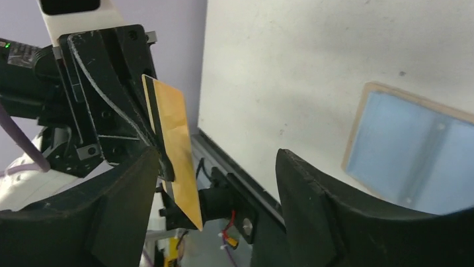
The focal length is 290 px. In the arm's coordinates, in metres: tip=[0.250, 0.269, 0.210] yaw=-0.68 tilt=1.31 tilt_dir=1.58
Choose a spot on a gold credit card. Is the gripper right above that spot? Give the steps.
Gold credit card: at (164, 97)
Where the gripper would land: (447, 136)
Gap right in the picture ≈ -0.032 m
Gap up in the picture ≈ 0.029 m
Picture right, in the arm's axes = (cos(yaw), sin(yaw)) = (cos(-0.68), sin(-0.68)) = (0.778, -0.629)
Picture up, in the arm's axes = (-sin(yaw), cos(yaw)) = (0.629, 0.778)
Move = gap right × picture right + gap up × picture up = -0.032 × (0.778, -0.629) + 0.029 × (0.629, 0.778) = (-0.007, 0.043) m
New position = tip + move = (0.250, 0.269) + (-0.007, 0.043) = (0.243, 0.312) m
Distance to move = √((-0.007)² + 0.043²) = 0.044 m
Lined up (within 0.02 m)? 0.044 ≥ 0.02, so no
